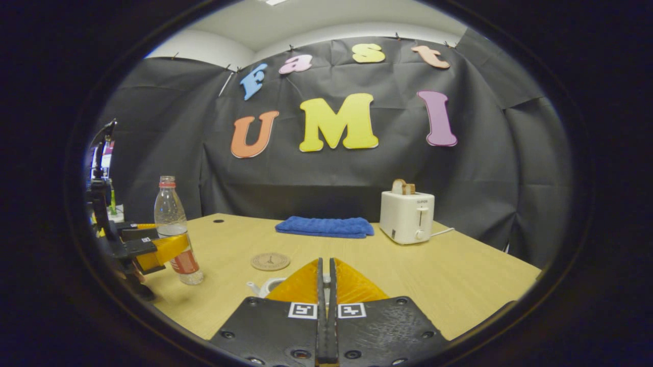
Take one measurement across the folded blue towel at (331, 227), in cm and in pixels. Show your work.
Real size ≈ 36.6 cm
Edge pixels: (275, 226), (373, 228)
Apparent size = √((373 − 275)² + (228 − 226)²) = 98 px
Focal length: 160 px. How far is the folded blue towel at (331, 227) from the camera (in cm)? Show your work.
Distance = focal length × real size ÷ apparent size = 160 × 36.6 ÷ 98 = 59.8 cm
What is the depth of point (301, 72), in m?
0.778
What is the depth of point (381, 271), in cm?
29.2
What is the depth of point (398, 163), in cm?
62.1
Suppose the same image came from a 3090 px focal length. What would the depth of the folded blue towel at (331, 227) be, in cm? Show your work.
Distance = focal length × real size ÷ apparent size = 3090 × 36.6 ÷ 98 = 1154.0 cm
